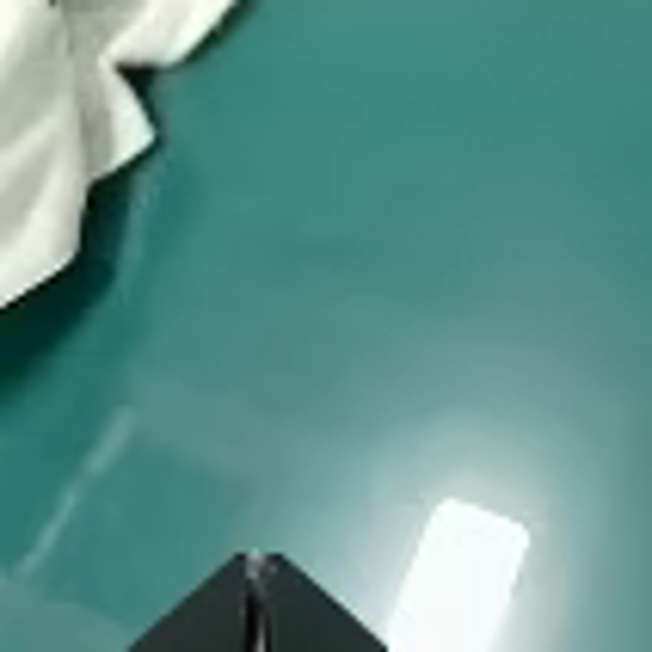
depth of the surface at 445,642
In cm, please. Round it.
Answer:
about 46 centimeters
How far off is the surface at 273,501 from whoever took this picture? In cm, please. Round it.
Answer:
about 49 centimeters
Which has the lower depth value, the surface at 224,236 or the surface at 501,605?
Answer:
the surface at 501,605
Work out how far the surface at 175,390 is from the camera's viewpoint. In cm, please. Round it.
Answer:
about 52 centimeters
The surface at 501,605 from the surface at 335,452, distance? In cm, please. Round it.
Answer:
about 8 centimeters
